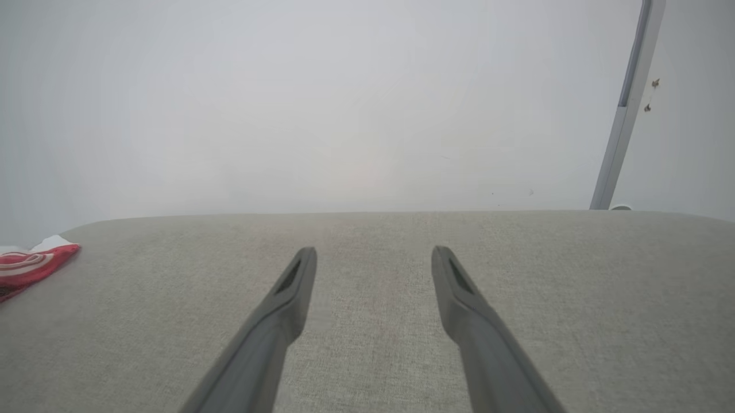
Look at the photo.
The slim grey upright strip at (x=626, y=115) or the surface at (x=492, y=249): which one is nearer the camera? the surface at (x=492, y=249)
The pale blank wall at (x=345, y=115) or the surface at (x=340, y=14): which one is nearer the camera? the surface at (x=340, y=14)
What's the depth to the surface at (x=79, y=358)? 22 cm
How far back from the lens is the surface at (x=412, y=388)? 17 cm
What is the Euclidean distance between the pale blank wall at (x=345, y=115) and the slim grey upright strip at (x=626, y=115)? 47 cm
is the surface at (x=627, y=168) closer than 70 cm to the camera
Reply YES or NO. YES
